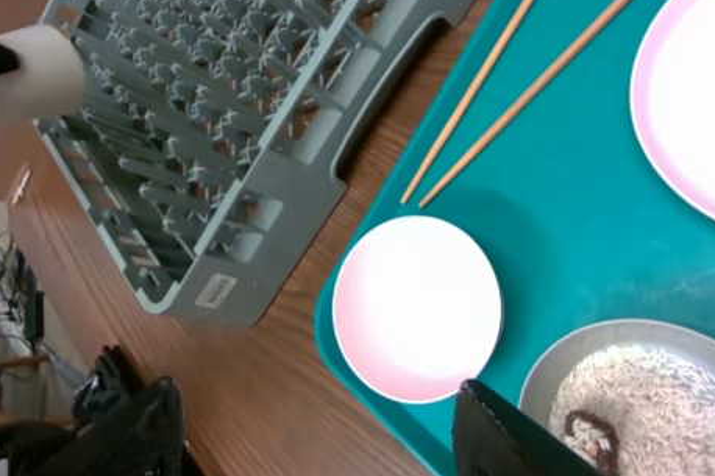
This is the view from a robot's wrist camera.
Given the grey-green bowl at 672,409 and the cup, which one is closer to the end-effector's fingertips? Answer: The grey-green bowl
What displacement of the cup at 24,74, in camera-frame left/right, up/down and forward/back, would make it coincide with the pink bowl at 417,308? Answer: Right: 0.301 metres, then down: 0.178 metres, then back: 0.018 metres
